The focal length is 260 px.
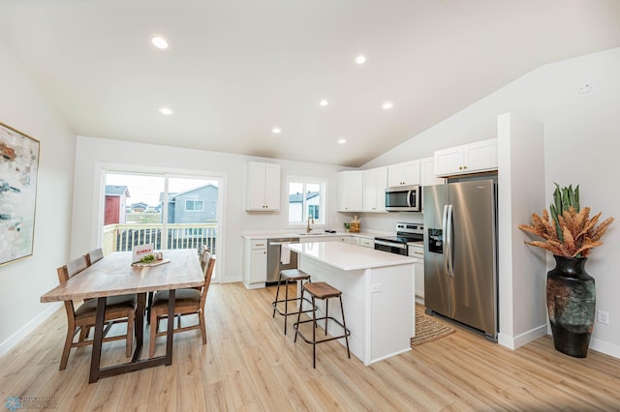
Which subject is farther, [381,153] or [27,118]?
[381,153]

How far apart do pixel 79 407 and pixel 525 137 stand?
458 cm

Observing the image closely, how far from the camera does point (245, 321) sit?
3.16 meters

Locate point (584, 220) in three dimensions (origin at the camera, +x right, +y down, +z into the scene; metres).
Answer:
(2.55, 0.14, 2.38)

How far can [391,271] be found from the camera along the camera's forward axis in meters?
2.41

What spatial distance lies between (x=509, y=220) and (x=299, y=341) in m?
2.52

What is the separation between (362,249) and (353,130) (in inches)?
84.2

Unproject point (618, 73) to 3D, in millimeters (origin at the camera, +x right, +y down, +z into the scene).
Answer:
(3038, -1302, 2521)

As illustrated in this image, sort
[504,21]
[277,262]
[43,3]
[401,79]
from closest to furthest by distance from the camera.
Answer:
[43,3], [504,21], [401,79], [277,262]

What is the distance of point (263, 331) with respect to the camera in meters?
2.91

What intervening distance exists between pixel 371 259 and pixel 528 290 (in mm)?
1840

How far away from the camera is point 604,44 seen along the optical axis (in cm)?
254

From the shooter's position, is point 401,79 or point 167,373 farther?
point 401,79

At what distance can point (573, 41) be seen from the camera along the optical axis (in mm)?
2559

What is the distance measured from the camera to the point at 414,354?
2.46 metres

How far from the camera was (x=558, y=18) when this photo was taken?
91.6 inches

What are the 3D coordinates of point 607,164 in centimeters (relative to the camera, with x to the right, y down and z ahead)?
(298, -41, 256)

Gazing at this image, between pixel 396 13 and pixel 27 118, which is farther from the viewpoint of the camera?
pixel 27 118

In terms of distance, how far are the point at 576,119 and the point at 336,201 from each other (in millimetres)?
3947

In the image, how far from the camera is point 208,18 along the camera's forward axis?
7.00 ft

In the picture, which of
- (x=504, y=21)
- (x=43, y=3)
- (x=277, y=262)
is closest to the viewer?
(x=43, y=3)

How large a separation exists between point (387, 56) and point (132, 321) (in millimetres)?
3619

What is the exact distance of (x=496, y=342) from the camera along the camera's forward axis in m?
2.70
